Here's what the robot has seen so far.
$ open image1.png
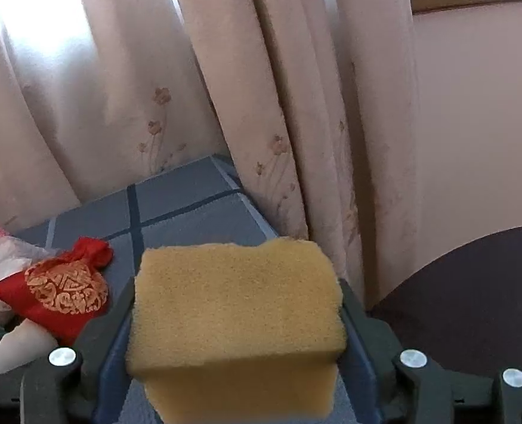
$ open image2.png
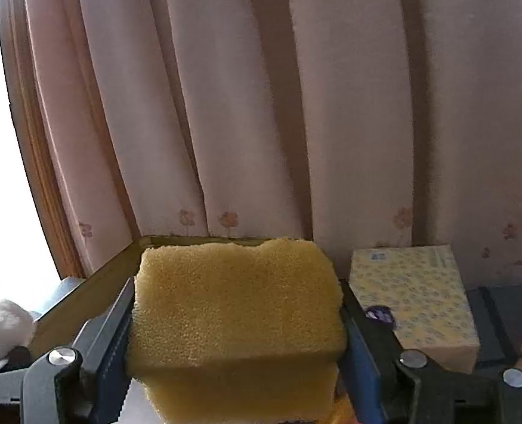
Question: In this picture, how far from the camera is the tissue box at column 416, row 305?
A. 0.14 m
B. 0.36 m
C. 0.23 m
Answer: C.

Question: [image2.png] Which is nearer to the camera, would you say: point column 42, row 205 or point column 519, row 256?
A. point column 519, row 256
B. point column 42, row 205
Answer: A.

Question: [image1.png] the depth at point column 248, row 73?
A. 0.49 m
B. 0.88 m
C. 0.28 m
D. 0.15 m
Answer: C.

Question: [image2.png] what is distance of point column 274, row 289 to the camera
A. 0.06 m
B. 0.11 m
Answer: B.

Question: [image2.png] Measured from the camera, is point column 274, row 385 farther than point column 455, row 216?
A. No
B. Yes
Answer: A.

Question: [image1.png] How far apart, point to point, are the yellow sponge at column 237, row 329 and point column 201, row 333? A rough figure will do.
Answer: 0.01 m

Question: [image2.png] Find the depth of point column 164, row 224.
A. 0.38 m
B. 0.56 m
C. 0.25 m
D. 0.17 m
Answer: A.

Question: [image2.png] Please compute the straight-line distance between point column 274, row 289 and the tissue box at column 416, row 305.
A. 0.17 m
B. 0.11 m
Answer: A.

